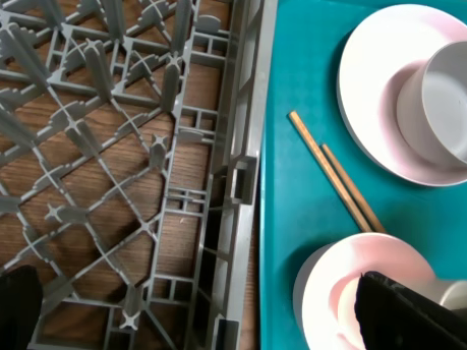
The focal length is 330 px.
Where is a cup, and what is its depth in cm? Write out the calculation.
Location: (460, 105)
Opposite edges: (460, 42), (460, 167)
Span in pixels = 167 - 42 = 125 px
Physical span ≈ 11.6 cm
Depth = focal length × physical span / span in pixels = 330 × 11.6 / 125 = 30.6 cm
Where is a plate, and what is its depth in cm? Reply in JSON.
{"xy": [397, 39], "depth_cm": 33.9}
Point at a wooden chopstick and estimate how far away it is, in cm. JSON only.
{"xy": [295, 119], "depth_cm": 31.2}
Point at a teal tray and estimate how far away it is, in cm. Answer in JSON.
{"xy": [458, 222], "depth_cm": 32.6}
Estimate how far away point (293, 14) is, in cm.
33.5
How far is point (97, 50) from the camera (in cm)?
20.4
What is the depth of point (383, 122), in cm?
32.4
